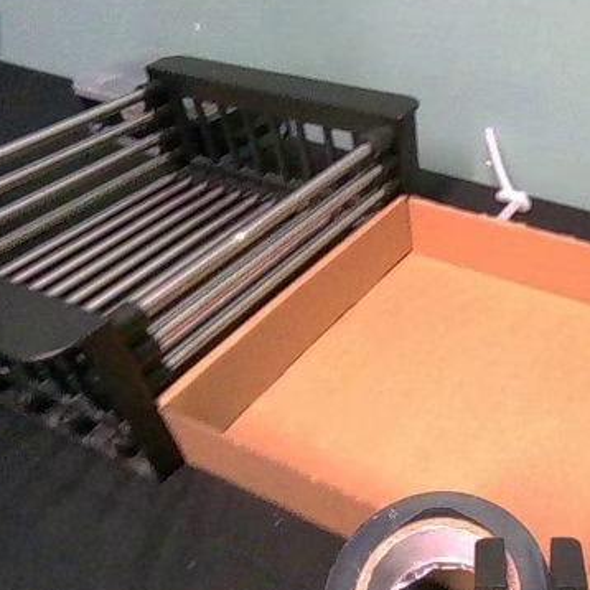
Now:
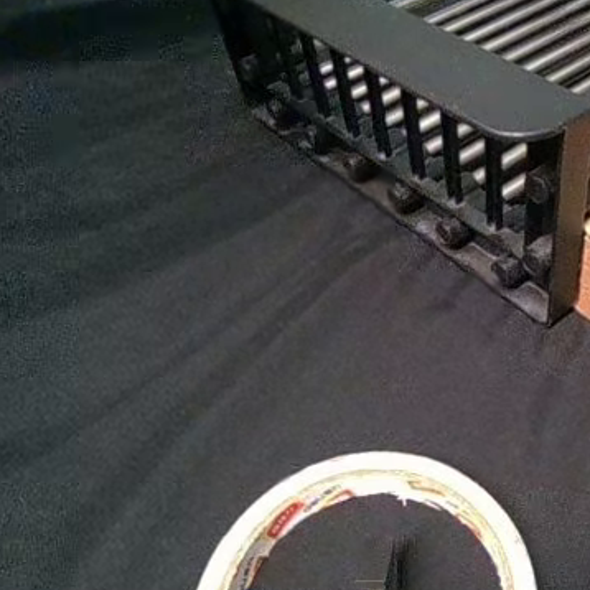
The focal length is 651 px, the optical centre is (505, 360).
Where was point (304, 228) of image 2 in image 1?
out of view
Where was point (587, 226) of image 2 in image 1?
[159, 400]
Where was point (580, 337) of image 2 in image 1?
[189, 483]
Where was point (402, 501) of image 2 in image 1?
out of view
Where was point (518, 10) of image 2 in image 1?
[151, 212]
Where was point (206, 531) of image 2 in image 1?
out of view
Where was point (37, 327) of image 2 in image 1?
out of view
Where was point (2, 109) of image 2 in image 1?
out of view
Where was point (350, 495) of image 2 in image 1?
out of view
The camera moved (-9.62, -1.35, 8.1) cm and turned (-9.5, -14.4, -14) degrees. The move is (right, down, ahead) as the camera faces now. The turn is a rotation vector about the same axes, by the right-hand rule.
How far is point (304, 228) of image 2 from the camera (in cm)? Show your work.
Same point in image 1: out of view, so can't triangulate
Depth ~ 28.1 cm
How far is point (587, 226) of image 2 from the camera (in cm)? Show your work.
Same point in image 1: (159, 400)
Lens distortion: small
Without the rotation = (159, 400) rotated by (9.5, 14.4, 14) degrees = (357, 234)
Parallax in x = 357 - 587 = -230 px
Pixels from centre = 357 - 505 = -148 px
Depth = (focal length * move right - pixels from centre * move ahead) / parallax = (651 * (-9.62) - (-148) * 8.1) / (-230) = (-6262.62 - (-1198.8)) / (-230) = -5063.82 / (-230) = 22.0 cm
